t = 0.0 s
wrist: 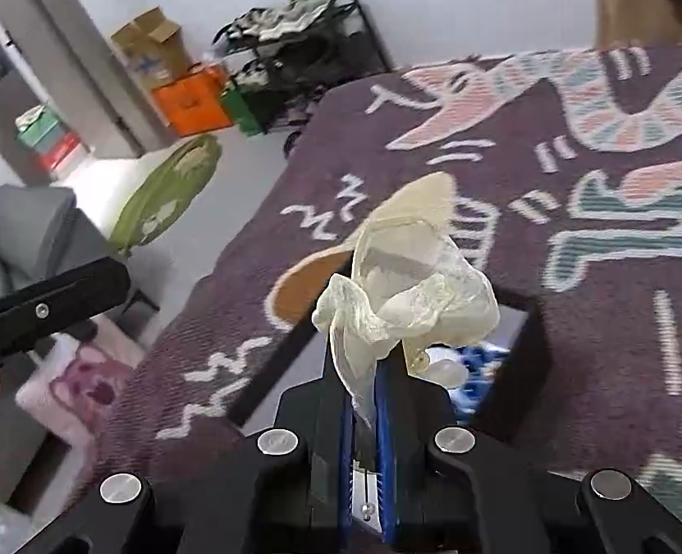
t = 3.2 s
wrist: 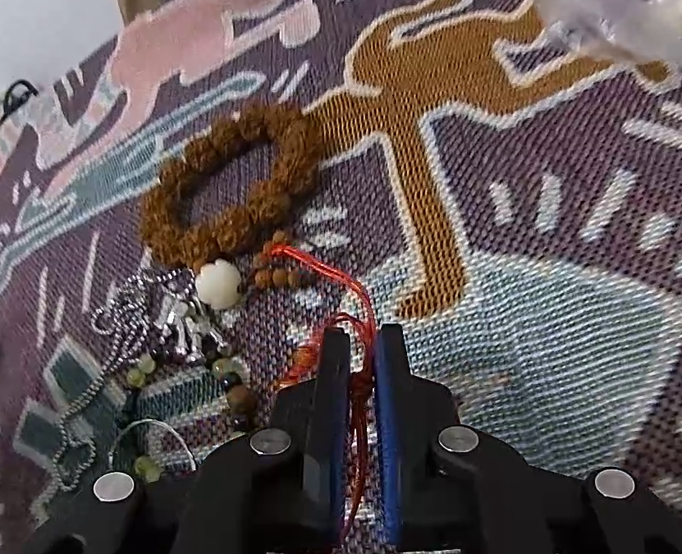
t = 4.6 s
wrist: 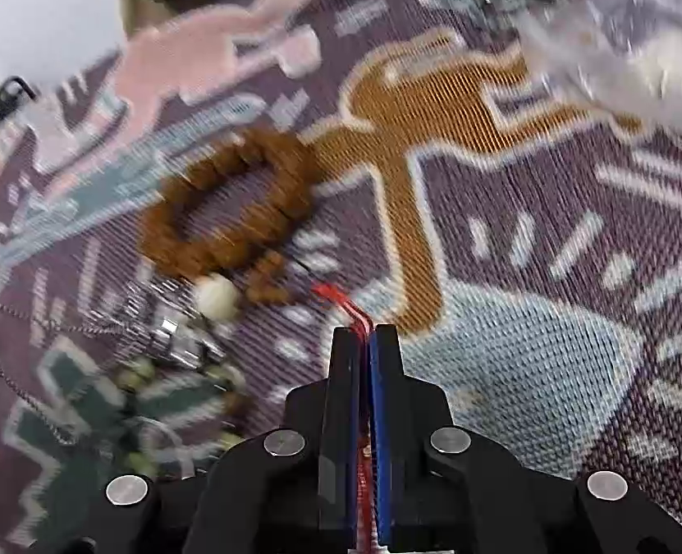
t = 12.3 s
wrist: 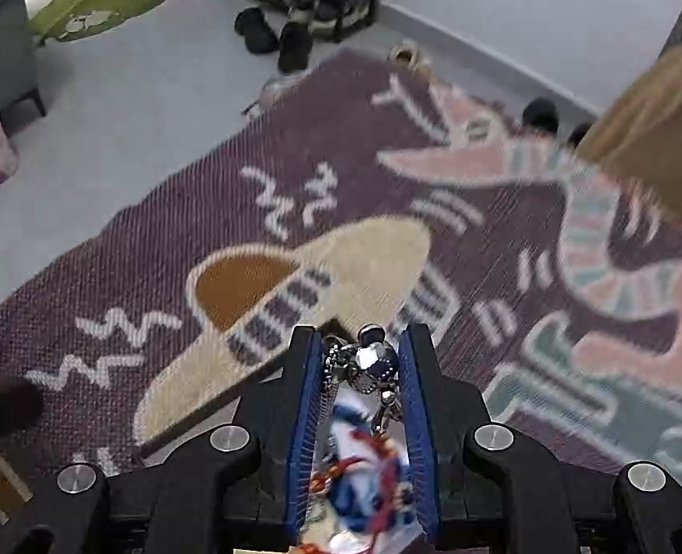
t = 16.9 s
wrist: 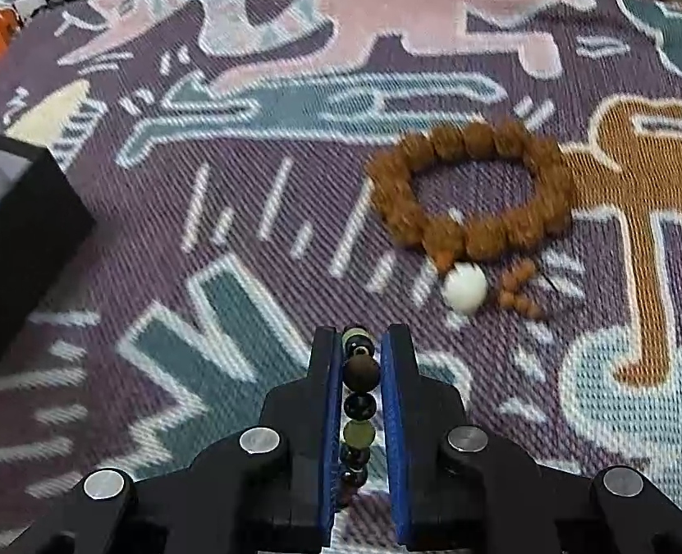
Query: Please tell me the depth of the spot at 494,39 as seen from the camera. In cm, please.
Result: 31
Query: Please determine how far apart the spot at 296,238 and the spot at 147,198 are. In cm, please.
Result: 10
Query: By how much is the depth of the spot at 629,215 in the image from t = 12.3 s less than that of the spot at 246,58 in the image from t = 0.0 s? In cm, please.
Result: 160
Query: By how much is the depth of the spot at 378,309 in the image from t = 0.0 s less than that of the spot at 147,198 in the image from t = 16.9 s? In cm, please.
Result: 14
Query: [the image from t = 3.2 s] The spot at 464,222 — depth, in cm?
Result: 18
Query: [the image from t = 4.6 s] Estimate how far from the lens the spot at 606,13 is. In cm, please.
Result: 19
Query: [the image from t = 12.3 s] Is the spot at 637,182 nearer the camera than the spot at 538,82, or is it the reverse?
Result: spot at 637,182
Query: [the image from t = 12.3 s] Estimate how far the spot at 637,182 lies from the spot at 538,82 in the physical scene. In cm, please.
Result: 127
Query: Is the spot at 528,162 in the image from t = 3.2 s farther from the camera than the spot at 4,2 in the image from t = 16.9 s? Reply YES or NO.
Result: NO.
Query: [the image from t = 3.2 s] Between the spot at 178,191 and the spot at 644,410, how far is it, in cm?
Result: 22
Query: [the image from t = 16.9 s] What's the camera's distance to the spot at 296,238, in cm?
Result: 24
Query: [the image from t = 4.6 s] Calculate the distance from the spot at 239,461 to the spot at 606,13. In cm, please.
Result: 24
